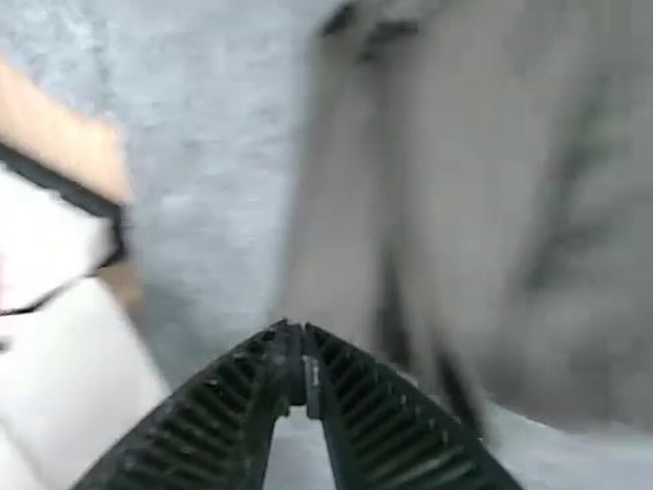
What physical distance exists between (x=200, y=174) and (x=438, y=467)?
0.325ft

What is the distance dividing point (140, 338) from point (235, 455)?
0.10 metres

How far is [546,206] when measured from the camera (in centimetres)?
15.1

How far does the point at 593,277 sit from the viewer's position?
15.7cm

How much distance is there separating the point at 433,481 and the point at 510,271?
0.09 m

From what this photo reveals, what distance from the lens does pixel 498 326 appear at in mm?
169

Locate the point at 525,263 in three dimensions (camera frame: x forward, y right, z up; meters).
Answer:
(0.159, 0.053, -0.005)

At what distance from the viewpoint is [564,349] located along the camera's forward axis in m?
0.17

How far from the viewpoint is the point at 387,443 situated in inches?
3.78

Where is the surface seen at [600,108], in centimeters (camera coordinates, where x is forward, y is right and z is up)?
(13.8, 6.2, 3.1)

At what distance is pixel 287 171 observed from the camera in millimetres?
156

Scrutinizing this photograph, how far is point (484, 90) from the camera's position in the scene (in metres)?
0.14

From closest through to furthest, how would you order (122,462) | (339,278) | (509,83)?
(122,462), (509,83), (339,278)

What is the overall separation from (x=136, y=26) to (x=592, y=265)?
0.13 meters

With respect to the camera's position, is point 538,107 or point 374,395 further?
point 538,107

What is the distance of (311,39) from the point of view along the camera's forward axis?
0.14 meters

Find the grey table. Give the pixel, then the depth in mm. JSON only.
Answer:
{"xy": [195, 107], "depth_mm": 151}

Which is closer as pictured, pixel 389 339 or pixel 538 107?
pixel 538 107
